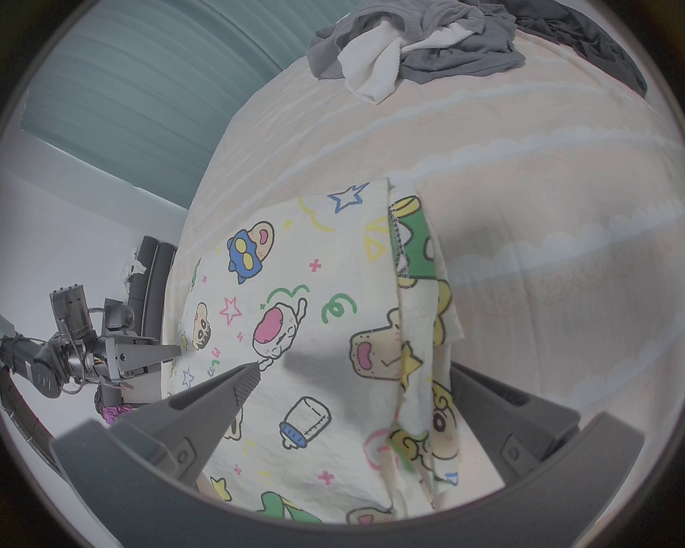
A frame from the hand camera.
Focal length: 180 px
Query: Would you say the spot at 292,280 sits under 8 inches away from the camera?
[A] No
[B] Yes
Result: B
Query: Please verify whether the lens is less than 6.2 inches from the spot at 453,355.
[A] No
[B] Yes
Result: B
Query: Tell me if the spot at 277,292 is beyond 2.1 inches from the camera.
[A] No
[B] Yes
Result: B
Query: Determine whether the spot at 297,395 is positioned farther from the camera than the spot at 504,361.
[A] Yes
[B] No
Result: A
